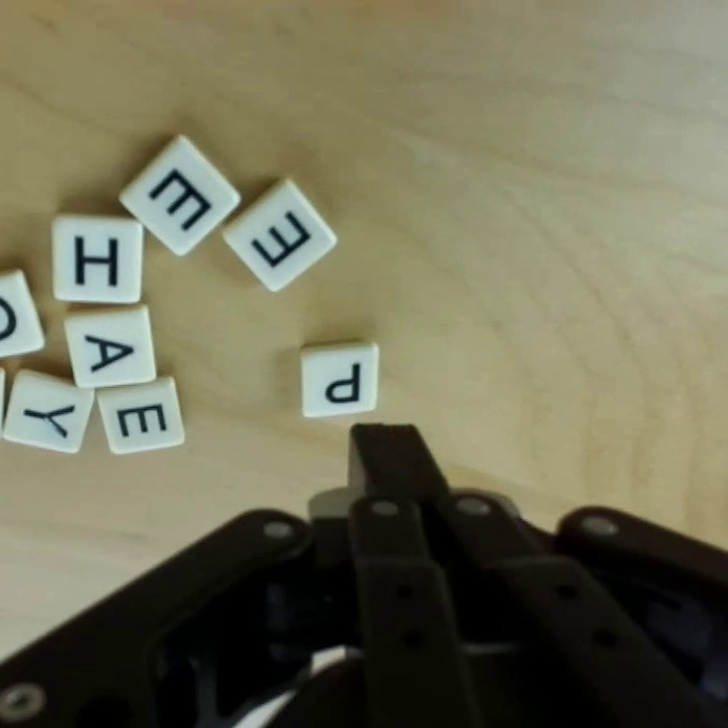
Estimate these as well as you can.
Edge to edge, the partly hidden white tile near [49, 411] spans 0.7 in.
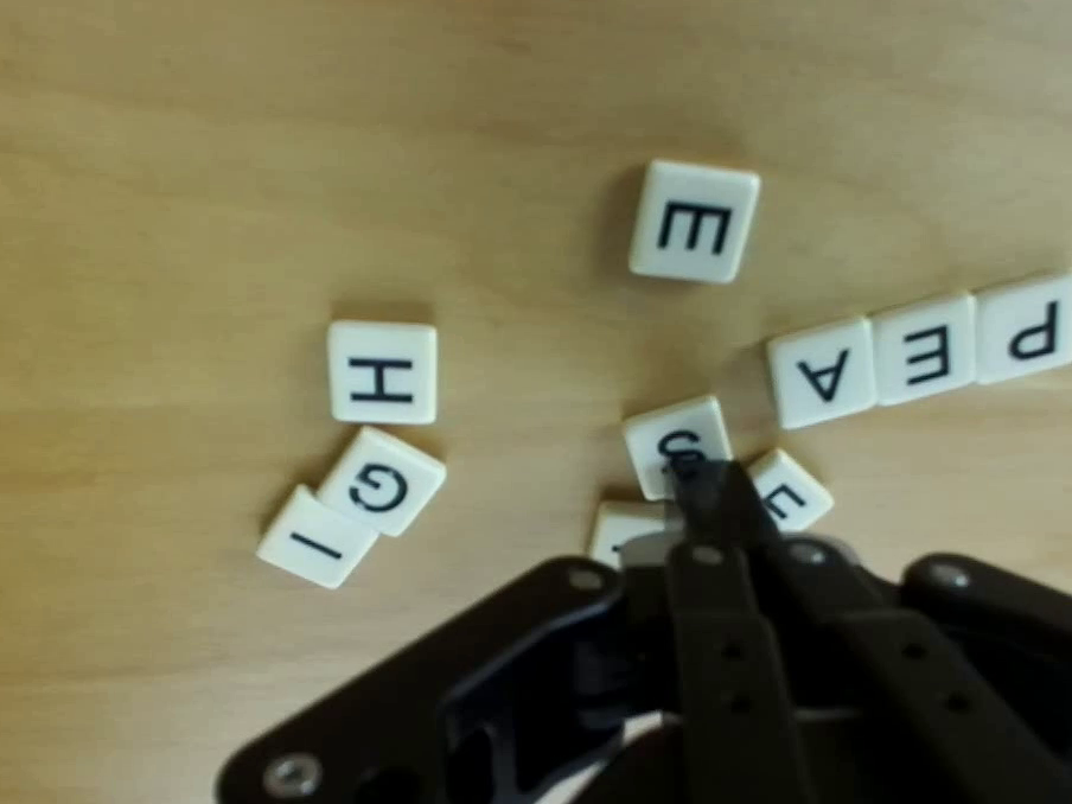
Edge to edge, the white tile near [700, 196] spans 0.8 in.
